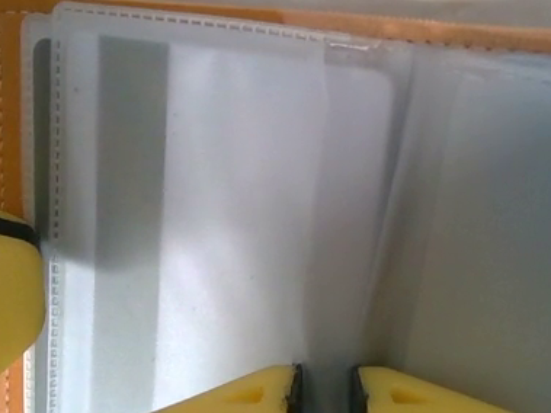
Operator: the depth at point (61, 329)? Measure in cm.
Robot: Around 11.0 centimeters.
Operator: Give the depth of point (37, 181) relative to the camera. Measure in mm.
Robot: I'd estimate 106 millimeters.
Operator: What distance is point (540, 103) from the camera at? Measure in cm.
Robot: Depth: 6.9 centimeters.
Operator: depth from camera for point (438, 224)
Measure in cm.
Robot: Close to 7.8 centimeters.
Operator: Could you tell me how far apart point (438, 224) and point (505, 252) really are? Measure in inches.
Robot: Approximately 0.4 inches.
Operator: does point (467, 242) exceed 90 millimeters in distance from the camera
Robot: No.
